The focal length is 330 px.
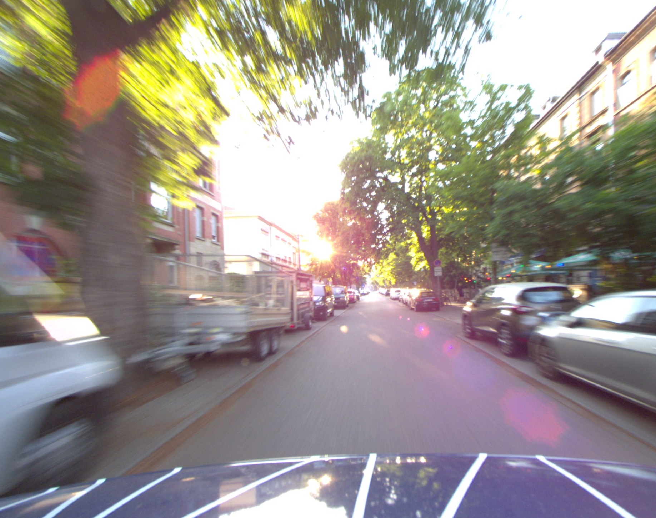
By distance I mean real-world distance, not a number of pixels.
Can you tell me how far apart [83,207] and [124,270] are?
0.93m

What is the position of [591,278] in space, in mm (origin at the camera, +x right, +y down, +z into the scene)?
(18235, 1267, 20092)

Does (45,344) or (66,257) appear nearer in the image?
(45,344)

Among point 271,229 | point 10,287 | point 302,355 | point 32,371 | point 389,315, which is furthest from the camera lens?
point 271,229

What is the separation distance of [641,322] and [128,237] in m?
6.69

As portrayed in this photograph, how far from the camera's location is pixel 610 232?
8.89m

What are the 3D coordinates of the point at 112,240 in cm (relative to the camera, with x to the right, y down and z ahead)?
(-293, -22, 507)

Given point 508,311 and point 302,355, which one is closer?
point 508,311

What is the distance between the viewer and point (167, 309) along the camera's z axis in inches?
275

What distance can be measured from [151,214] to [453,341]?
8177 millimetres

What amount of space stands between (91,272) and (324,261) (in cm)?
2933

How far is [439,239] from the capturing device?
25.1 meters

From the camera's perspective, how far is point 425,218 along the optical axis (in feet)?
81.9

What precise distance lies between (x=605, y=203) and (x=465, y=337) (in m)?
5.17

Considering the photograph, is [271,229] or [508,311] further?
[271,229]

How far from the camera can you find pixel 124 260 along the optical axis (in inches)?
202

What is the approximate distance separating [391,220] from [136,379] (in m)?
21.7

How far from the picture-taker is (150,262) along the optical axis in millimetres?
6209

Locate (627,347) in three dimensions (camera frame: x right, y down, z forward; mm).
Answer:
(3175, 929, 2951)

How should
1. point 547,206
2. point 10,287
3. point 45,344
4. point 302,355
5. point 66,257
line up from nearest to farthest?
point 45,344 → point 10,287 → point 66,257 → point 302,355 → point 547,206

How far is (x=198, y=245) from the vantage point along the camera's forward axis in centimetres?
2382

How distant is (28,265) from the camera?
3.96 m

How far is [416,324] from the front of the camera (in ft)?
46.8
